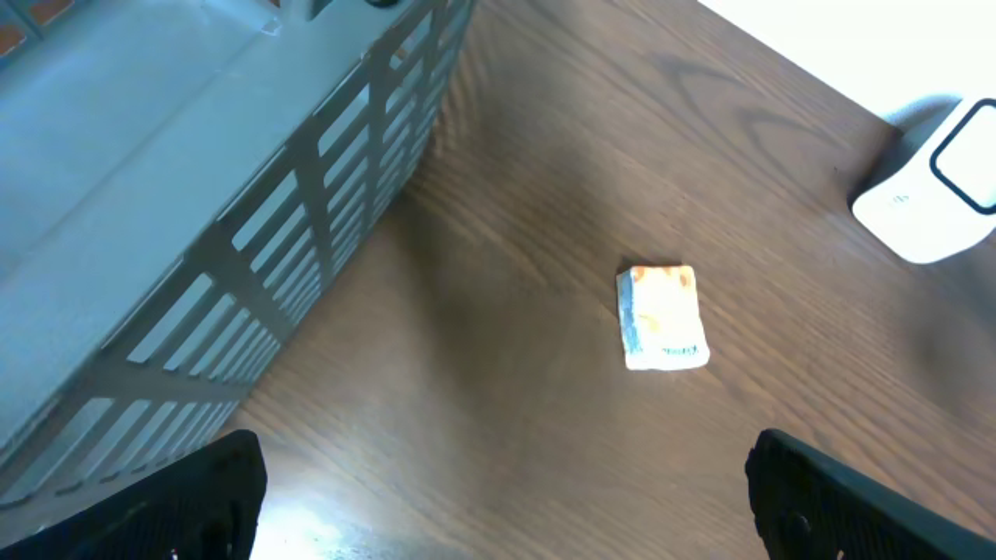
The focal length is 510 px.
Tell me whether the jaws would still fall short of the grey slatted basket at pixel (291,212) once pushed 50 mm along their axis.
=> Yes
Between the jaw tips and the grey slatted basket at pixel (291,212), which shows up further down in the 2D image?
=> The jaw tips
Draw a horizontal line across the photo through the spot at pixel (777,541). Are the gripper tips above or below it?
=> Above
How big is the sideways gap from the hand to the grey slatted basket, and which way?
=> Left: 69 mm
